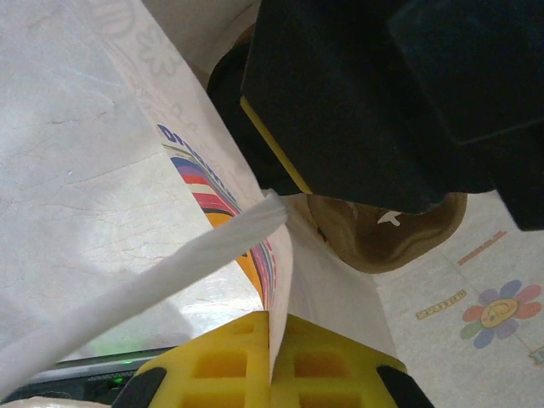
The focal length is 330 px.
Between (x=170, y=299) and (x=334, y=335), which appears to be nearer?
(x=334, y=335)

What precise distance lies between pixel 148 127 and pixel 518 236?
0.363m

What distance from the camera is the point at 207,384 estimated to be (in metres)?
0.058

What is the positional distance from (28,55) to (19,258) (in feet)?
0.573

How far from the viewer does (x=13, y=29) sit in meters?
0.277

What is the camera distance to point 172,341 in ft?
1.001

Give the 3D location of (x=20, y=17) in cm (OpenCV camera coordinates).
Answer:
(-20.6, -15.7, 27.7)

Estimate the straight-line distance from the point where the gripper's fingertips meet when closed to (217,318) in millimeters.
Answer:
230

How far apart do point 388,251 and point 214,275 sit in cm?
15.3

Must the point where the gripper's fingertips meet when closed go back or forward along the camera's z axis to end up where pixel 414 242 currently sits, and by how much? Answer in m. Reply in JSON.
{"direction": "forward", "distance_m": 0.176}

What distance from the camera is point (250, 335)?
76mm

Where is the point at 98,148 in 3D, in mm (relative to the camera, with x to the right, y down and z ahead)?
(-147, -50, 289)

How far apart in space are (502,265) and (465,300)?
50mm

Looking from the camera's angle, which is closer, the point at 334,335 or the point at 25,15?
the point at 334,335

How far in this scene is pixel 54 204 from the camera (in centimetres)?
28.9

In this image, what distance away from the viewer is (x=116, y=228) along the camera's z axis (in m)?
0.295

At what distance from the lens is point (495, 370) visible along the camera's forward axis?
0.326m

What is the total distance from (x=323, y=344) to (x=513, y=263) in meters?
0.341

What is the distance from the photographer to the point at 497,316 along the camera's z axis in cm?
32.4

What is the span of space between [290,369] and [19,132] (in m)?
0.323

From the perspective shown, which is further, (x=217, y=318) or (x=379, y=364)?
(x=217, y=318)

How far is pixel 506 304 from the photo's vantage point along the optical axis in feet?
1.061

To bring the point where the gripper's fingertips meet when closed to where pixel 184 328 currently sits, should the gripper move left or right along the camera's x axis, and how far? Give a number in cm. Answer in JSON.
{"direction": "left", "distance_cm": 7.7}

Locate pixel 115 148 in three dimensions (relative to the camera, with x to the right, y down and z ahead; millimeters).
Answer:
(-133, -50, 290)

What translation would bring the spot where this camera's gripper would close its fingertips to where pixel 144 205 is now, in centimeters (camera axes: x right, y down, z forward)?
(-10.9, -3.5, 20.3)
